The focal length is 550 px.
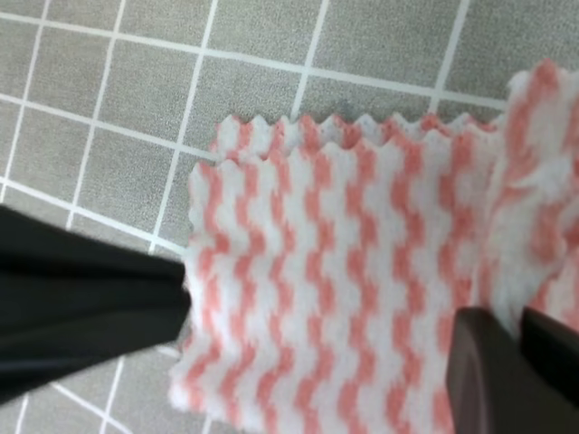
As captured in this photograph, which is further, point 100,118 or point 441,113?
point 100,118

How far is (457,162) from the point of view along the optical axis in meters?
0.153

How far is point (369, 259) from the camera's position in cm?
16.3

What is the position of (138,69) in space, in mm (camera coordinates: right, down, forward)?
(-60, -70, 236)

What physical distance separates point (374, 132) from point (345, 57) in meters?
0.031

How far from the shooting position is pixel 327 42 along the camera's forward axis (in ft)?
0.639

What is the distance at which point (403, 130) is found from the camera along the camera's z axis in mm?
174

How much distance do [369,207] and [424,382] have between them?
0.052 m

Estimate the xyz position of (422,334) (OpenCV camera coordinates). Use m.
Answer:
(0.040, 0.028, 0.155)

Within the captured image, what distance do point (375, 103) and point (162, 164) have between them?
0.093 m

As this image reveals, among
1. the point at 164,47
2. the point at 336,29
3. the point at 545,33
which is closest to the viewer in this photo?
the point at 545,33

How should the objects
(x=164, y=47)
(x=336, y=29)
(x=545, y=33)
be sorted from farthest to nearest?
(x=164, y=47) > (x=336, y=29) > (x=545, y=33)

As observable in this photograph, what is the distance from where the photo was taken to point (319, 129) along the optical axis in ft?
0.630

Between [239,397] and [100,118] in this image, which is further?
[100,118]

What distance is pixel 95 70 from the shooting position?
248 millimetres

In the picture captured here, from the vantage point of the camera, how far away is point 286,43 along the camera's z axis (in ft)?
0.666

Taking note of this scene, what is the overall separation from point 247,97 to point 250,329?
8.8 centimetres

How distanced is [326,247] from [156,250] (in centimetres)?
8.8

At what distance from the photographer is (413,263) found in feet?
0.517

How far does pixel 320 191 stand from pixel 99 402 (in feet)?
0.462

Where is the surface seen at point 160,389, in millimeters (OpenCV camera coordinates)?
(-48, 63, 222)

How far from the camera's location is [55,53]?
26.0 cm

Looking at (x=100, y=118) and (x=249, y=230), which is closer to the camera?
(x=249, y=230)
